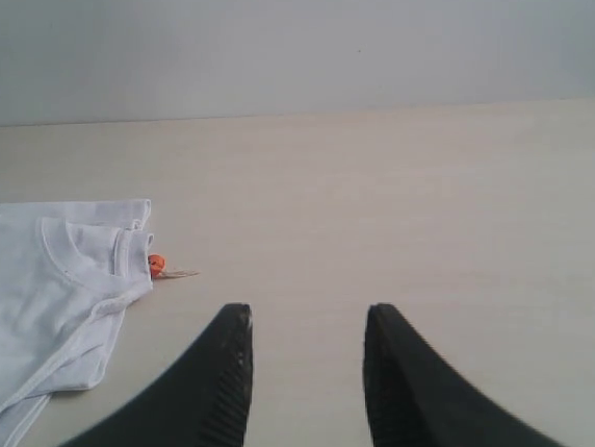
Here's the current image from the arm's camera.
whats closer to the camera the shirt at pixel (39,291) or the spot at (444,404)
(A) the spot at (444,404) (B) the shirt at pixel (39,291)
A
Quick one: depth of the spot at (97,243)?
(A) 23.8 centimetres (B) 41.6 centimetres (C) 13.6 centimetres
B
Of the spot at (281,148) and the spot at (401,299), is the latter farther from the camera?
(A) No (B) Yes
A
